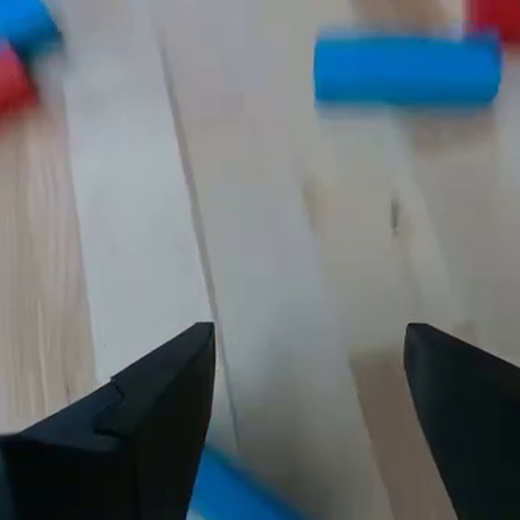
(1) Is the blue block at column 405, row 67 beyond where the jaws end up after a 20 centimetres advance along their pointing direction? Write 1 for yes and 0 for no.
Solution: 0
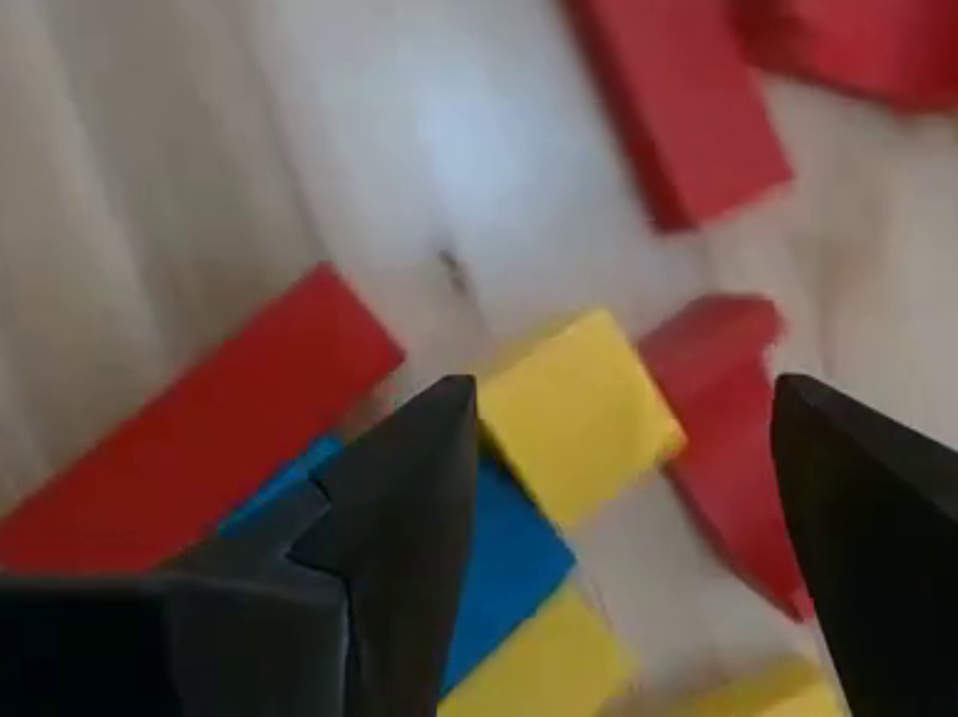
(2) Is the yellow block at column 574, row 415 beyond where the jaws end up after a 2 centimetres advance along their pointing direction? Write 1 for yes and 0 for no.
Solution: 1
